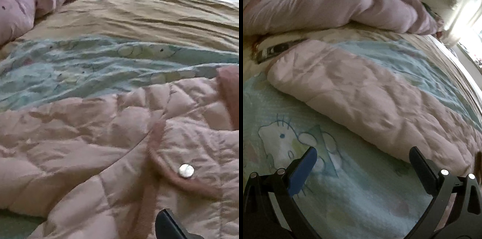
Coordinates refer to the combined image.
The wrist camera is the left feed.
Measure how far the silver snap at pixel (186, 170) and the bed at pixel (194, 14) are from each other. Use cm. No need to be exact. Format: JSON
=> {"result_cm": 62}
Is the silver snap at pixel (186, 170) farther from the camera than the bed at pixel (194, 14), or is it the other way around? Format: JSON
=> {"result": "bed"}
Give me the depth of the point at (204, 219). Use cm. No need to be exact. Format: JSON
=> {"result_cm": 17}
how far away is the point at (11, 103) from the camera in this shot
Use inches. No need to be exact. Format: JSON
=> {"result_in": 16}
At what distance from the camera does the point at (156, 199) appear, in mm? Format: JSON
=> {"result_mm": 188}
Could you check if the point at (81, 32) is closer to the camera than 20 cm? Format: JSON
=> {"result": false}
